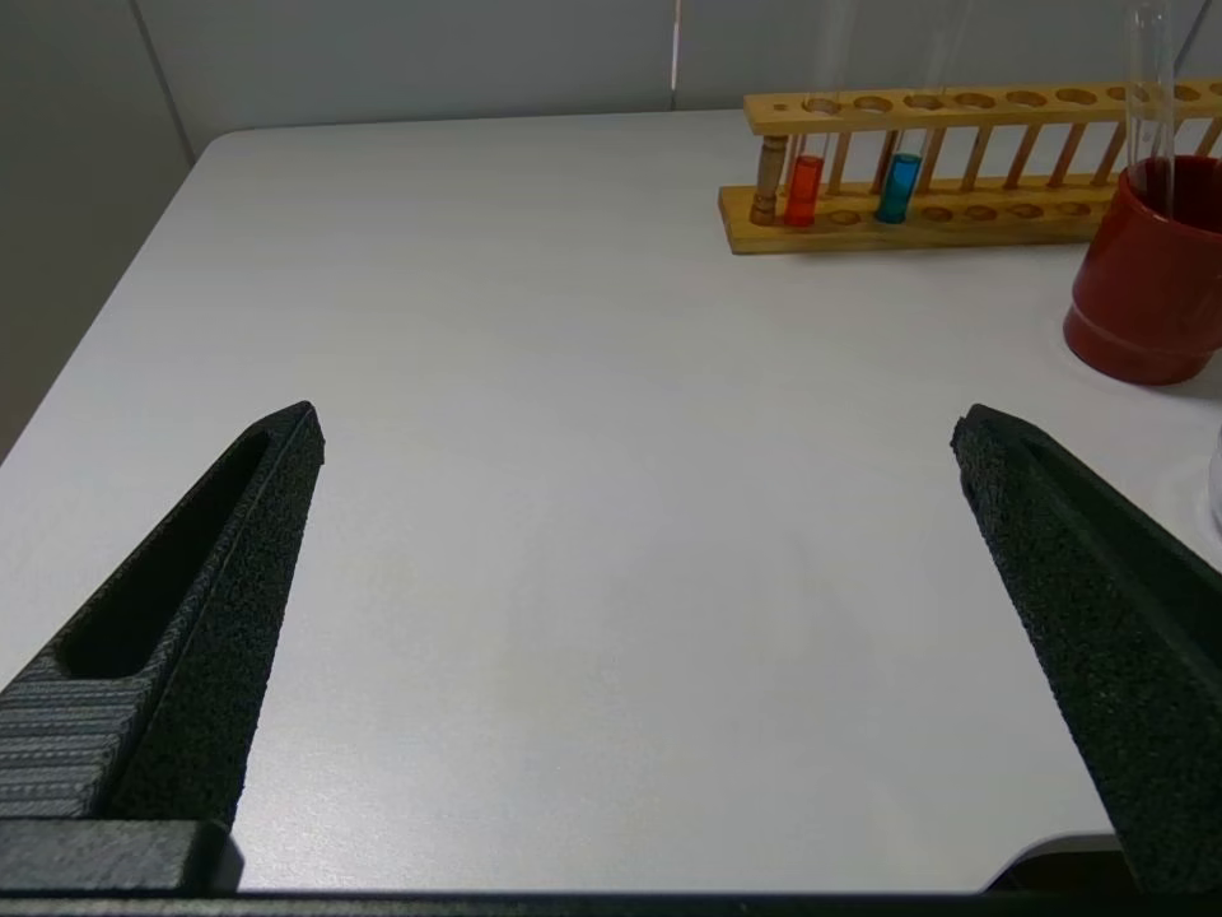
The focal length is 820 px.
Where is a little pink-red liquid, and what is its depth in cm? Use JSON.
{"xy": [810, 163], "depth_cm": 48.9}
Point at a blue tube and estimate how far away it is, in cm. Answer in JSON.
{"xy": [905, 163], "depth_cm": 48.9}
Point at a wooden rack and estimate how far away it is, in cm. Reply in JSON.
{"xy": [1013, 208], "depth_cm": 51.9}
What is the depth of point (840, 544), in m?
0.356
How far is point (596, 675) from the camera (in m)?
0.317
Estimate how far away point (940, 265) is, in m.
0.497
